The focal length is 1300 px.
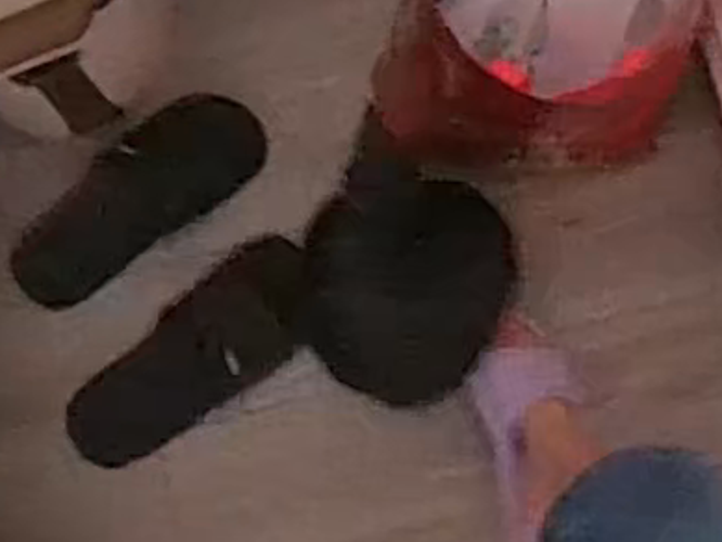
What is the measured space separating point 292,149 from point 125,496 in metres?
0.400

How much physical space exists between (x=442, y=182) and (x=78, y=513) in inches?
19.33

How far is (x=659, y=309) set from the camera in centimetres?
125.7

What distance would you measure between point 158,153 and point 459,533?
0.486m

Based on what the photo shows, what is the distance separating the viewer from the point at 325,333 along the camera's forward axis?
1267 millimetres

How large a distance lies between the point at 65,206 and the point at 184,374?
0.208 m

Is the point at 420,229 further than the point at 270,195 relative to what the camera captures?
No

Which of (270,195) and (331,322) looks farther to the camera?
(270,195)

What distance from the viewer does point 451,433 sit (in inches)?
50.17

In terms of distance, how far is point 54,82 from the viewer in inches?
45.43

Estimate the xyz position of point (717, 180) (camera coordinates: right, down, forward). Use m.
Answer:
(0.333, -0.084, 1.233)

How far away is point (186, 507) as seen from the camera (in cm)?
129.4

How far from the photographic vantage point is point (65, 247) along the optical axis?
51.48 inches

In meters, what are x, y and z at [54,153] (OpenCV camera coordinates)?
(-0.303, -0.116, 1.270)

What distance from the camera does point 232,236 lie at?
1381 mm

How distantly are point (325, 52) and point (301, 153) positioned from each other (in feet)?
0.357

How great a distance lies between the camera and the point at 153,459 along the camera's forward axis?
50.83 inches

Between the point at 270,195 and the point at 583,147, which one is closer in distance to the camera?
the point at 583,147

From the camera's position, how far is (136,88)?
1282mm

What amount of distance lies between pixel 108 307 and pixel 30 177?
0.524 ft

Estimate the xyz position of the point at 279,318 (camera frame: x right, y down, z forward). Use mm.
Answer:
(-80, 46, 1268)
